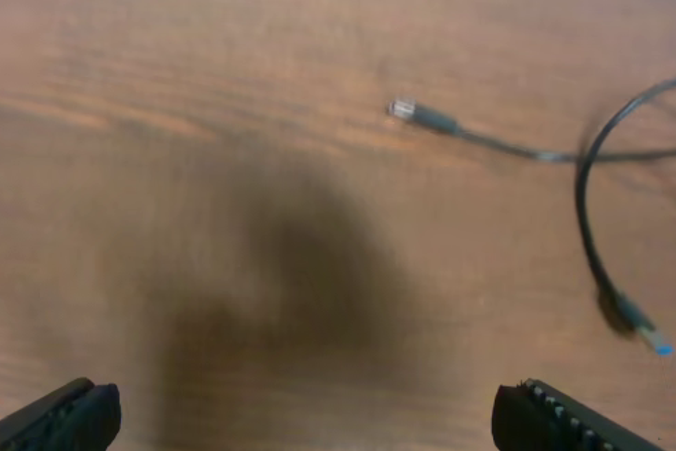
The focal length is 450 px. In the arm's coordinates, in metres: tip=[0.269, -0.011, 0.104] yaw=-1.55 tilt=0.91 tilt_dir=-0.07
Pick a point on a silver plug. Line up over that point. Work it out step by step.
Silver plug: at (406, 110)
Going straight down, the gripper lands at: (274, 435)
Gap right in the picture ~ 0.074 m
Gap up in the picture ~ 0.190 m
Picture right, in the arm's axes = (cos(yaw), sin(yaw)) = (cos(-1.55), sin(-1.55)) = (0.021, -1.000)
Picture up, in the arm's axes = (-sin(yaw), cos(yaw)) = (1.000, 0.021)
Move = gap right * picture right + gap up * picture up = 0.074 * (0.021, -1.000) + 0.190 * (1.000, 0.021) = (0.192, -0.070) m
Target = tip + move = (0.269, -0.011) + (0.192, -0.070) = (0.461, -0.081) m
Distance to move = sqrt(0.192**2 + (-0.070)**2) = 0.204 m
Already lined up (within 0.02 m)? 0.204 >= 0.02, so no
